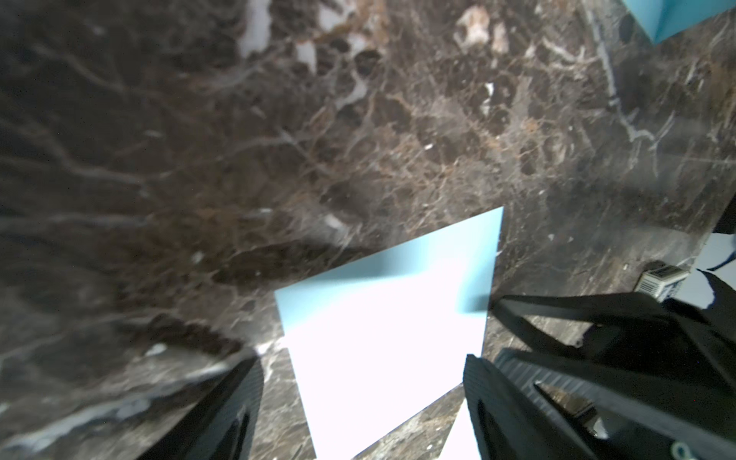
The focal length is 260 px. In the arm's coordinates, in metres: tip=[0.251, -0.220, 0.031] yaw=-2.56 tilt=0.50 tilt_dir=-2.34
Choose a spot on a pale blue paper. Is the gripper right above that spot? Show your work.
Pale blue paper: pixel (384, 332)
Where the gripper would land: (341, 334)
Error right in the image ≈ 0.023 m
Error up in the image ≈ -0.009 m
Image right, in the arm's axes = (cos(yaw), sin(yaw)) = (cos(-2.56), sin(-2.56)) = (-0.836, -0.549)
Image up, in the arm's axes = (-sin(yaw), cos(yaw)) = (0.549, -0.836)
Move = error right · image right + error up · image up = 0.023 · (-0.836, -0.549) + (-0.009) · (0.549, -0.836) = (-0.024, -0.005) m
New position = tip + move = (0.251, -0.220) + (-0.024, -0.005) = (0.227, -0.225) m
Length of the move = √((-0.024)² + (-0.005)²) = 0.025 m
Lined up (within 0.02 m)? 0.025 ≥ 0.02, so no
